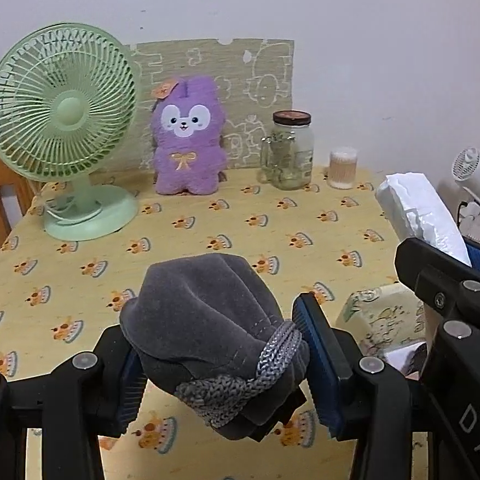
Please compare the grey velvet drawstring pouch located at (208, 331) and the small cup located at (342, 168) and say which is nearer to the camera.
grey velvet drawstring pouch
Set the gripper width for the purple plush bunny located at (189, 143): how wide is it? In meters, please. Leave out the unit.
0.121
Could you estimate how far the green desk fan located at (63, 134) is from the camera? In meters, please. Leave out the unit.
0.378
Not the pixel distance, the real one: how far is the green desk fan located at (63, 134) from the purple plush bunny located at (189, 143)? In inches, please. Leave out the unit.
9.8
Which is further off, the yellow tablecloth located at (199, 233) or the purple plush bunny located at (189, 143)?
purple plush bunny
